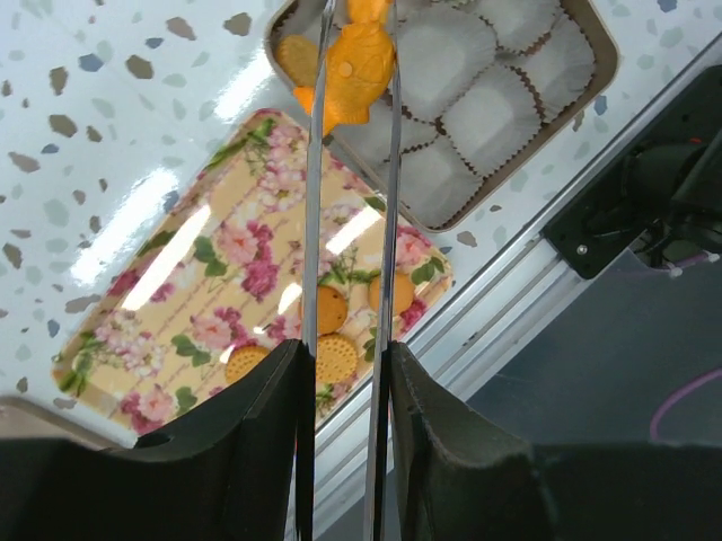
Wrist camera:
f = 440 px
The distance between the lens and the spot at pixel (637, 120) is thirty-eight centimetres.
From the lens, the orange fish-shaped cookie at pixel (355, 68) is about nineteen centimetres away.
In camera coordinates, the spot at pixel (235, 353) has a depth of thirty-eight centimetres.
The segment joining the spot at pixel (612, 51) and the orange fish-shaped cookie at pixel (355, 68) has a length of twenty-two centimetres.
